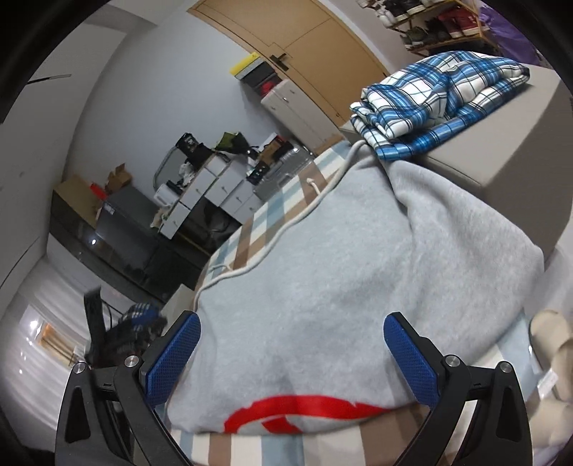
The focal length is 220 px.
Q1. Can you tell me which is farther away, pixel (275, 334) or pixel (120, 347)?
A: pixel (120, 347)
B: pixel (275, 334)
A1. A

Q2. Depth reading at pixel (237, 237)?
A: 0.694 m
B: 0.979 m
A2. A

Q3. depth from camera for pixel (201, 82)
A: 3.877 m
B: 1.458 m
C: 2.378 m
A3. B

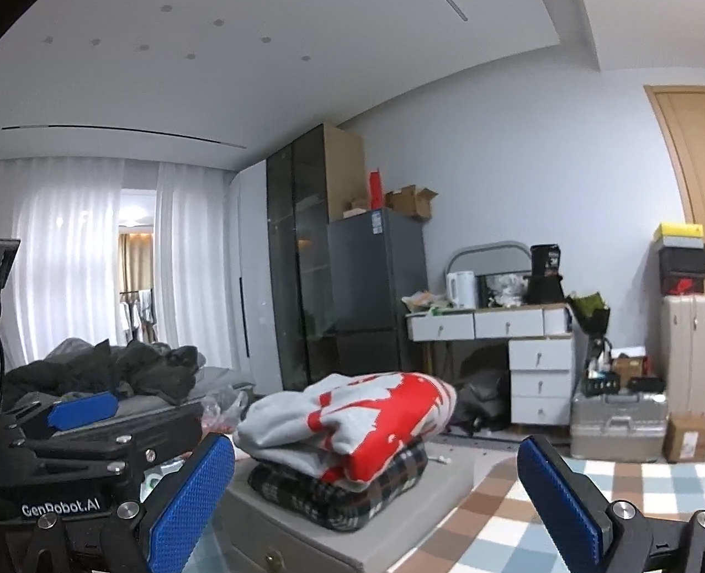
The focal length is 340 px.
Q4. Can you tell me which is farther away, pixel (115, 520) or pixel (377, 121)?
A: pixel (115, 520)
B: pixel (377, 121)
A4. B

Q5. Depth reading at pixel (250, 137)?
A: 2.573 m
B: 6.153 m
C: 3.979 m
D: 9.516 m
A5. A

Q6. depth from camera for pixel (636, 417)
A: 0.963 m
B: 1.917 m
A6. A

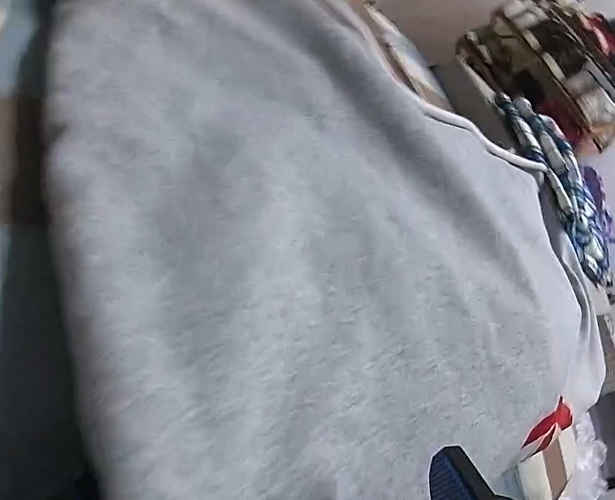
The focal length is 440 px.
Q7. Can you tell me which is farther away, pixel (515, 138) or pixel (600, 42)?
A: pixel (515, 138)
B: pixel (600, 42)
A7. B

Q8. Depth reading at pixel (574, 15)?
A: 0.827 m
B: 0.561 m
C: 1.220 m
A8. C

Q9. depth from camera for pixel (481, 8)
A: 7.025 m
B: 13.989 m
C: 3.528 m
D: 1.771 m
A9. D

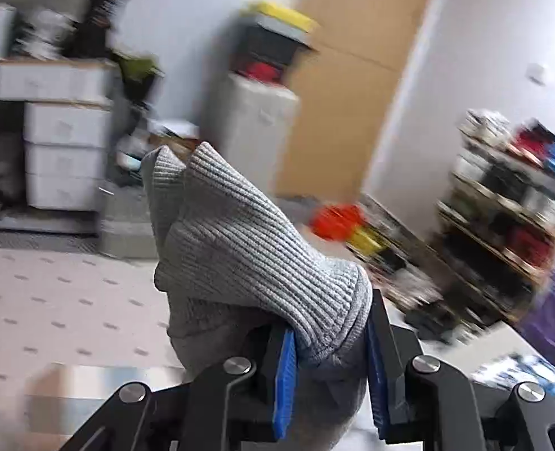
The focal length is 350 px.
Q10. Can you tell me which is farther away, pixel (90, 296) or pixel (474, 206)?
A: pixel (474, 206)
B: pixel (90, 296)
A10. A

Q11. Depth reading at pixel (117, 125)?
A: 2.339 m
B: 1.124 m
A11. B

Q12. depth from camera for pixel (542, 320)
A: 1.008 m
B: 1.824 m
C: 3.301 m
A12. A

